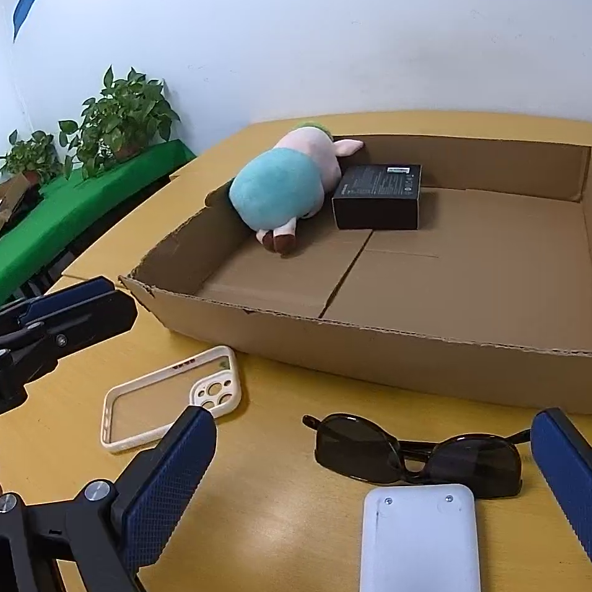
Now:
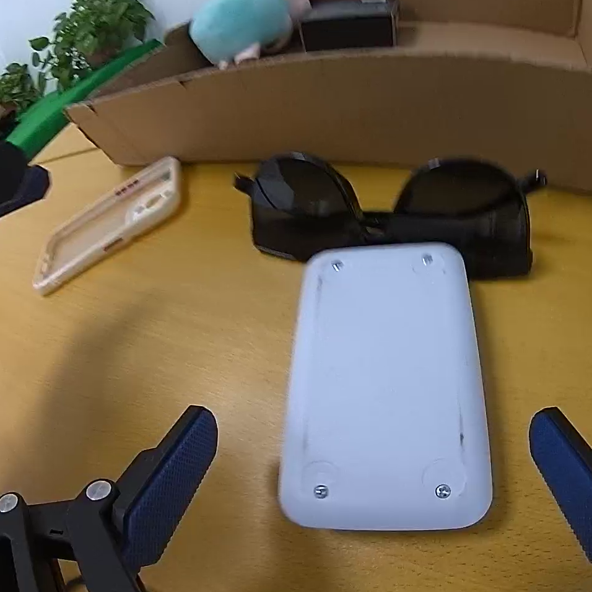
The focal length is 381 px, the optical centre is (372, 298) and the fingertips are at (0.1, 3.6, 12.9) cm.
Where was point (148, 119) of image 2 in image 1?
[208, 319]
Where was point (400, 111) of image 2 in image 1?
[432, 367]
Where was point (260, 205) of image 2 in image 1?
[323, 439]
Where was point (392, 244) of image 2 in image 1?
[425, 484]
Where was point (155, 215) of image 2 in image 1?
[220, 410]
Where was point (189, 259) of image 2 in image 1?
[257, 459]
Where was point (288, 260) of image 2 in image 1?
[345, 478]
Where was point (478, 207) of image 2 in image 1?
[484, 454]
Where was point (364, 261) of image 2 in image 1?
[406, 498]
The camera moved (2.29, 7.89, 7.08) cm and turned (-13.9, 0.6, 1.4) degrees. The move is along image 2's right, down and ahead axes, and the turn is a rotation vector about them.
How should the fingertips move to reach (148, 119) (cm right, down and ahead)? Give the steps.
Match in image 1: (208, 319)
Lens distortion: too large to triangulate
Depth ≈ 22.0 cm
Right of the camera ≈ -16.4 cm
Down from the camera ≈ -13.1 cm
From the fingertips = (right, down, depth) - fingertips = (-16.4, -13.1, 22.0) - (0.1, 3.6, 12.9) = (-16.5, -16.7, 9.1) cm
Is that point where the fingertips would close? no
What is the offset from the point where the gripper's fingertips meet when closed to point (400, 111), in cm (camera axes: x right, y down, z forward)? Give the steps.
Match in image 1: (432, 367)
Lens distortion: too large to triangulate
Depth ≈ 17.7 cm
Right of the camera ≈ 1.4 cm
Down from the camera ≈ -9.5 cm
From the fingertips = (right, down, depth) - fingertips = (1.4, -9.5, 17.7) - (0.1, 3.6, 12.9) = (1.3, -13.1, 4.8) cm
Is that point where the fingertips would close? no
